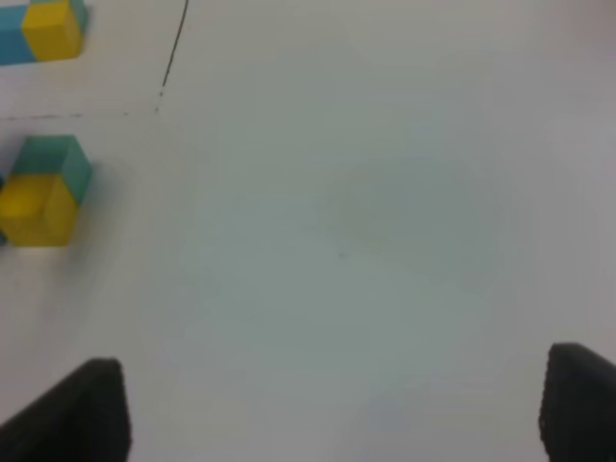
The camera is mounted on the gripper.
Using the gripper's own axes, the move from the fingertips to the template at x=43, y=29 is 207 millimetres left, 48 millimetres up and 383 millimetres forward.
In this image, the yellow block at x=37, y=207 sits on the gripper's left.
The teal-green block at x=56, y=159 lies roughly 310 millimetres from the fingertips.
